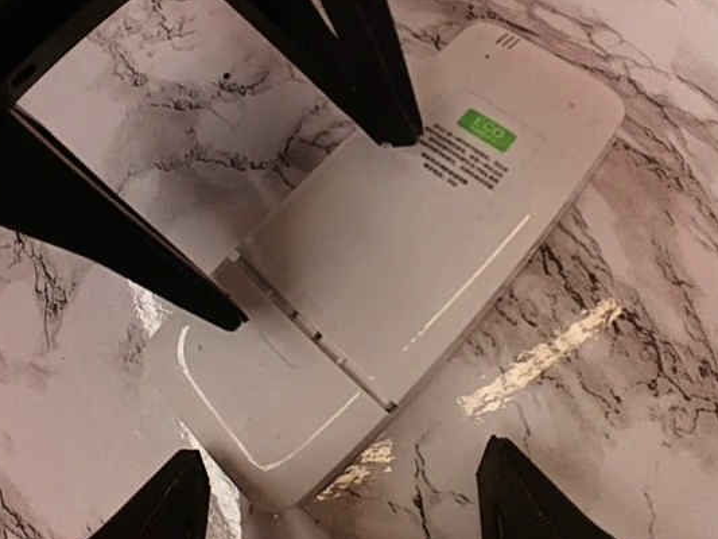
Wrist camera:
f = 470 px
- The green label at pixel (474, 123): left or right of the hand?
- right
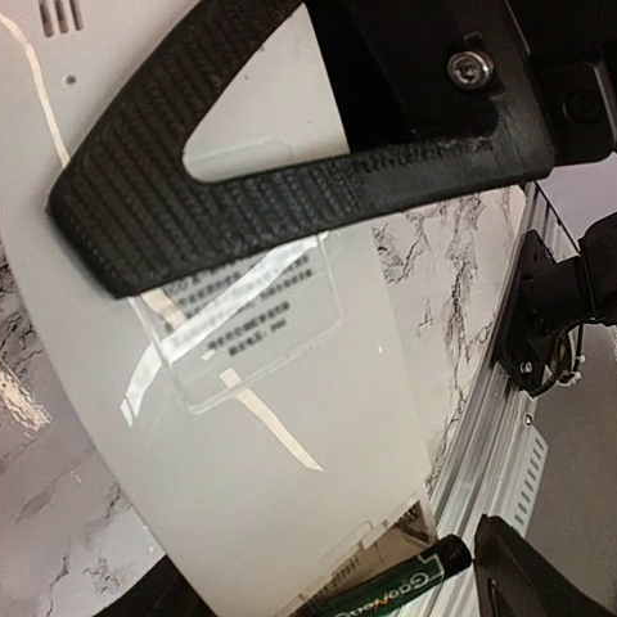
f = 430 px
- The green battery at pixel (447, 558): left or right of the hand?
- right
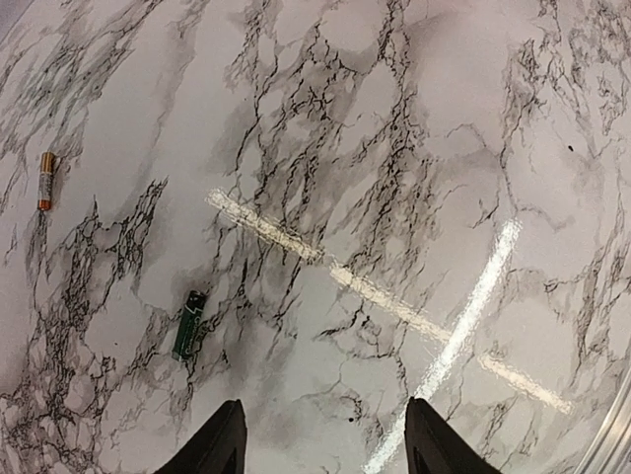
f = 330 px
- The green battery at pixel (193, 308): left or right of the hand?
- left
